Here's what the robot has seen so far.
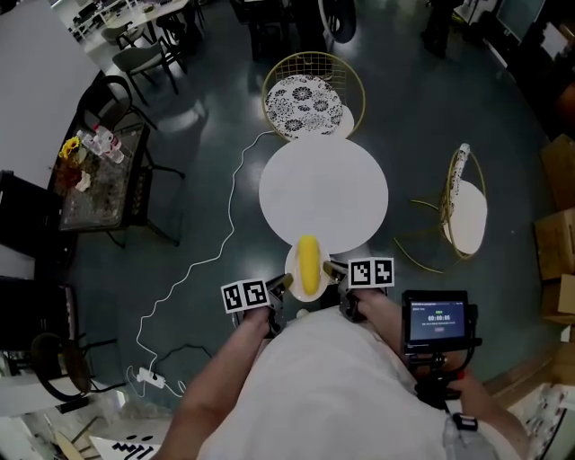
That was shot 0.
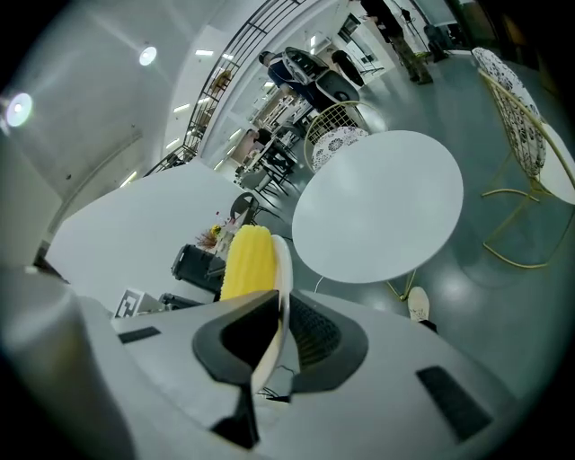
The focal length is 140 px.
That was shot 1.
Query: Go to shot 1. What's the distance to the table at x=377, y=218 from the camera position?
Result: 27 cm
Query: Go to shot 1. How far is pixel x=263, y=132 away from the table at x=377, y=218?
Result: 342 cm
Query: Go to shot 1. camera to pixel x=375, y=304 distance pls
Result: 65 cm
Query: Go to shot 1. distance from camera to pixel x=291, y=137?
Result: 405 cm
